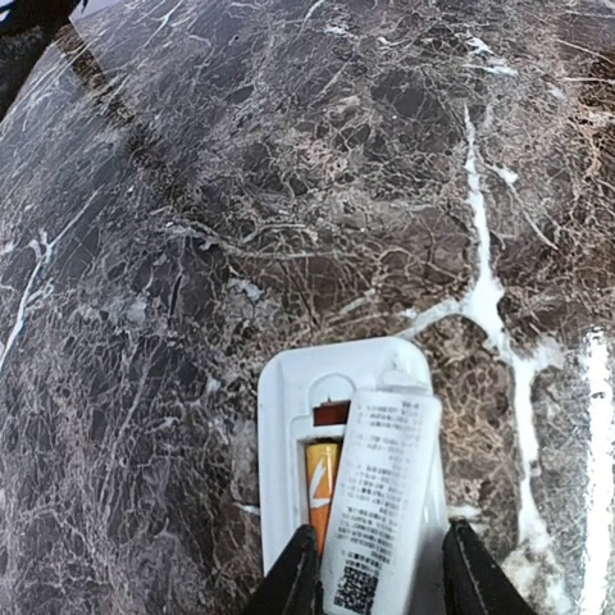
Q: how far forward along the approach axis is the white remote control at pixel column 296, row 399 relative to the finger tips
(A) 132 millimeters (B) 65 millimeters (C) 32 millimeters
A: (C) 32 millimeters
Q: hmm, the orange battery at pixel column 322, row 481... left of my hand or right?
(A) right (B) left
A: (B) left
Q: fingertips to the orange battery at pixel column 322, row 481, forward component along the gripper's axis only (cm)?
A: 1.5 centimeters.
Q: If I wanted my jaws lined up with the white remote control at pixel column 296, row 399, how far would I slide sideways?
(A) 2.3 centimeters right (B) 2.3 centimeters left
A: (B) 2.3 centimeters left
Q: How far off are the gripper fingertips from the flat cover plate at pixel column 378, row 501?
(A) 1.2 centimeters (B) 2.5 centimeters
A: (A) 1.2 centimeters
